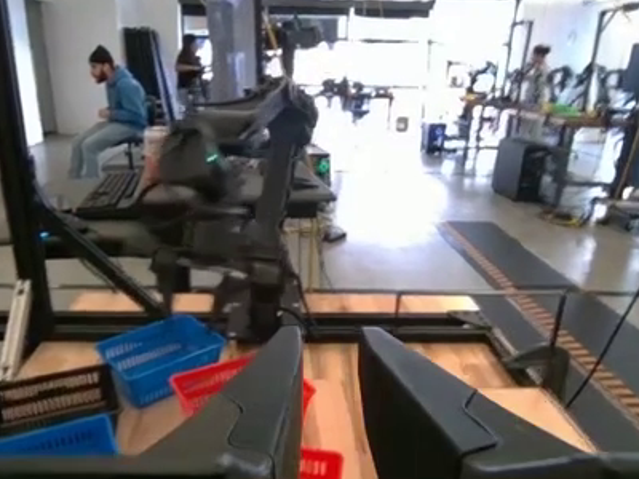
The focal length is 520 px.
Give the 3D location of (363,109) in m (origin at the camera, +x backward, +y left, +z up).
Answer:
(-4.979, -0.406, 1.227)

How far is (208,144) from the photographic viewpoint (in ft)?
1.806

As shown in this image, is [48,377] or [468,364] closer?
[48,377]

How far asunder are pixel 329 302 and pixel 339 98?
4.274 m

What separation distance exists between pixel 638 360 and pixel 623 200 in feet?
8.376

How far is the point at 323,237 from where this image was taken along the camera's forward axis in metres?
3.707

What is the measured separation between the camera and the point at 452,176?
5506mm

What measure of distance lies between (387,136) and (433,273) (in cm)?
231.3

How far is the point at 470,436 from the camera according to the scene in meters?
0.062

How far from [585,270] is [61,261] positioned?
10.576 ft

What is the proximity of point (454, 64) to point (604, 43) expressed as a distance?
1.271 metres

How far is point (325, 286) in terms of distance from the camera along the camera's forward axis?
116.12 inches

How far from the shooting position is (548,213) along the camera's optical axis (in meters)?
4.654

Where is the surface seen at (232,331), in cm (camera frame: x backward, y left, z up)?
(-80.5, 13.8, -14.5)

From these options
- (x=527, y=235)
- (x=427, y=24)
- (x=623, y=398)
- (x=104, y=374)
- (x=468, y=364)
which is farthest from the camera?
(x=427, y=24)

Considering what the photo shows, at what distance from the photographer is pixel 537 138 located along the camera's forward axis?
198.14 inches

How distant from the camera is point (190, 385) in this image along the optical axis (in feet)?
1.979

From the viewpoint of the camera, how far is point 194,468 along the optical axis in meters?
0.034

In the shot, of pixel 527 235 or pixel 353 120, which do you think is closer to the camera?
pixel 527 235

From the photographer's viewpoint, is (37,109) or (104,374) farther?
(37,109)

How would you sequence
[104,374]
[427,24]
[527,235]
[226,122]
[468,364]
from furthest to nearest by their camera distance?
[427,24], [527,235], [468,364], [104,374], [226,122]

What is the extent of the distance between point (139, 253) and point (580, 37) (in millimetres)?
5000

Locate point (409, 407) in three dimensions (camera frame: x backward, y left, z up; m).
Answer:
(-0.073, -0.013, -0.024)
